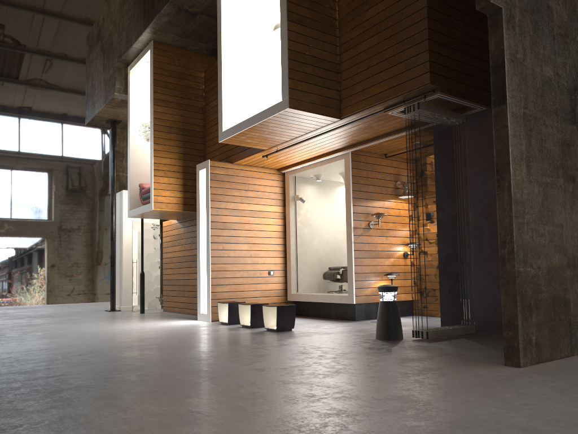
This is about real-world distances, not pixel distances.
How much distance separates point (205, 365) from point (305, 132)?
171 inches

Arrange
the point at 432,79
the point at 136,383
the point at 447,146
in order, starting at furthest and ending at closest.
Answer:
the point at 447,146 → the point at 432,79 → the point at 136,383

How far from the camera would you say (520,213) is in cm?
447

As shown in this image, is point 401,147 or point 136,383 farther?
point 401,147

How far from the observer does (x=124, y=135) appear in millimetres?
14234

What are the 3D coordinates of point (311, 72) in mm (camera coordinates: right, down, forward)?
(310, -2362, 6955)

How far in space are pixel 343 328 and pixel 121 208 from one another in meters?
8.10

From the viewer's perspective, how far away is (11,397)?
3598 millimetres

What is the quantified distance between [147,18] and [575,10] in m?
7.64

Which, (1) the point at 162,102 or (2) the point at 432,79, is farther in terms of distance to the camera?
(1) the point at 162,102

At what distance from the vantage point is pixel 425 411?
303cm

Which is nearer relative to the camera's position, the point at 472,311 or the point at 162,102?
the point at 472,311

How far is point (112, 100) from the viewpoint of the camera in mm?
11880

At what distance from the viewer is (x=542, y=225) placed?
4.67 m

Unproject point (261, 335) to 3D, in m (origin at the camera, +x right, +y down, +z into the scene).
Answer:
(-0.38, 1.32, 7.02)

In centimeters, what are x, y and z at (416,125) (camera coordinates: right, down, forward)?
(164, -149, 640)

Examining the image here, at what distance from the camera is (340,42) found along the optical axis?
286 inches

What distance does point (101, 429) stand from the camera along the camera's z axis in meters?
2.78

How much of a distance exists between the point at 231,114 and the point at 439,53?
3575 millimetres

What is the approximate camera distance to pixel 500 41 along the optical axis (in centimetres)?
453

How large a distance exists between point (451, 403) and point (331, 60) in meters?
5.42

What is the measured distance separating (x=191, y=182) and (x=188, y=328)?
11.7 ft

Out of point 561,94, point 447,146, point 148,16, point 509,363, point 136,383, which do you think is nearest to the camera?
point 136,383
